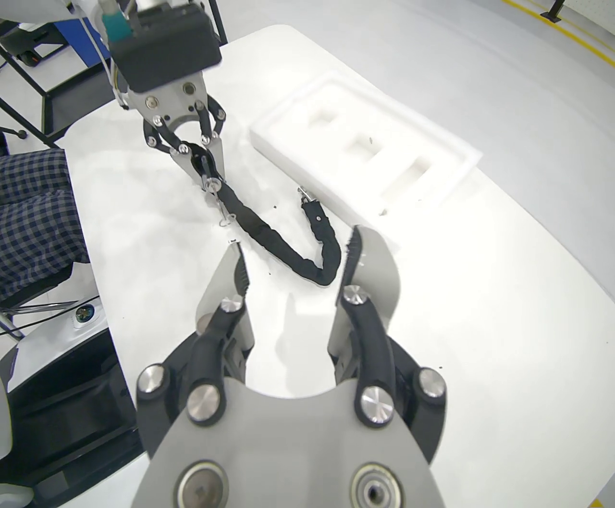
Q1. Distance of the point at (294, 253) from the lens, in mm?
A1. About 321 millimetres from the camera.

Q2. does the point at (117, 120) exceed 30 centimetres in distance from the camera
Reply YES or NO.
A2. YES

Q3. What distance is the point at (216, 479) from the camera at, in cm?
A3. Roughly 4.4 centimetres.

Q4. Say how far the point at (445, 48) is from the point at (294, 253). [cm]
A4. Around 206.0 centimetres.

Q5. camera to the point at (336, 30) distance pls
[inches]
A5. Around 64.0 inches.

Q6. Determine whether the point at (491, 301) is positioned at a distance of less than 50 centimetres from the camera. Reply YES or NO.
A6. YES

